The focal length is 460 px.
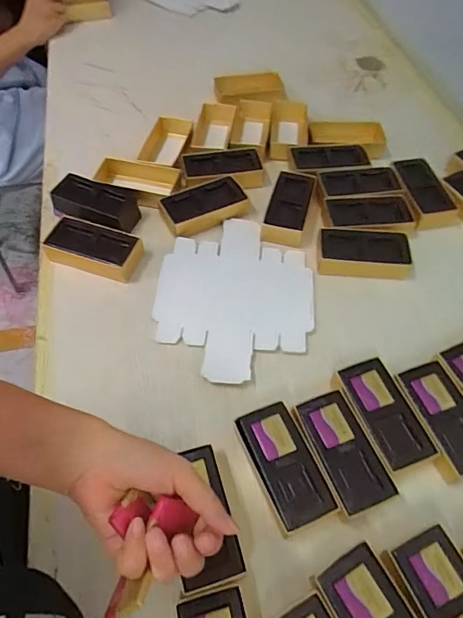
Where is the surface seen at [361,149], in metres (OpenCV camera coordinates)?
(0.193, -0.237, 0.679)

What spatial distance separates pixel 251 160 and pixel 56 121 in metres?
0.431

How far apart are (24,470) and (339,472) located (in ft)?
0.900

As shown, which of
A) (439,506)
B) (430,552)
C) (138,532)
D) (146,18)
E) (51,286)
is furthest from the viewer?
(146,18)

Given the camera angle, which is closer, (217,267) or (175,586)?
(175,586)

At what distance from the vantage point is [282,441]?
1.434 feet

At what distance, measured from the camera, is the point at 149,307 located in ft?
1.806

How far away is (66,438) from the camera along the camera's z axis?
29.6 centimetres

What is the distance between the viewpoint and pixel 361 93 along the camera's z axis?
0.801 m

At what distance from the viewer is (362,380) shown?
47.3cm

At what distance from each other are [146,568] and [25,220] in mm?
1630

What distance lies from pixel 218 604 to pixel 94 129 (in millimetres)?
757

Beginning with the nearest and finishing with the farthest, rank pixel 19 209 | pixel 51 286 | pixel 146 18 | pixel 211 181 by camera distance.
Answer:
1. pixel 51 286
2. pixel 211 181
3. pixel 146 18
4. pixel 19 209

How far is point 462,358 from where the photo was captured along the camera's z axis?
19.22 inches

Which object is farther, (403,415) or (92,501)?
(403,415)

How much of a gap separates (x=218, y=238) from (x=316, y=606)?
0.432 metres

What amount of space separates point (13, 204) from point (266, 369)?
4.857ft

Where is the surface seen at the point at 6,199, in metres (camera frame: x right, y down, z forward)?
(-0.814, -0.395, 1.653)

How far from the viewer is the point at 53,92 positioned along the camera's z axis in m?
0.840

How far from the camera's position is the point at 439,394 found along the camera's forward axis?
470 millimetres

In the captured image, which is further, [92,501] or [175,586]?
[175,586]

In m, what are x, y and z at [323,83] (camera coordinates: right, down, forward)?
(0.168, -0.411, 0.832)

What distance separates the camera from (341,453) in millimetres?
435
